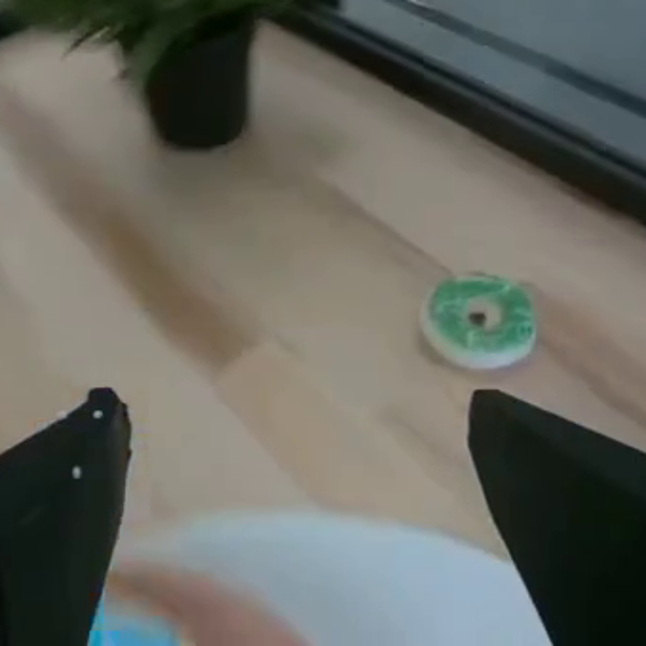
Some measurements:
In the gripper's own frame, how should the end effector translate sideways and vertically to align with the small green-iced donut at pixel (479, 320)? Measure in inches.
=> right 4, down 2
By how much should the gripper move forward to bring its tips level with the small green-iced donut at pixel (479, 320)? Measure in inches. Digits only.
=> 6
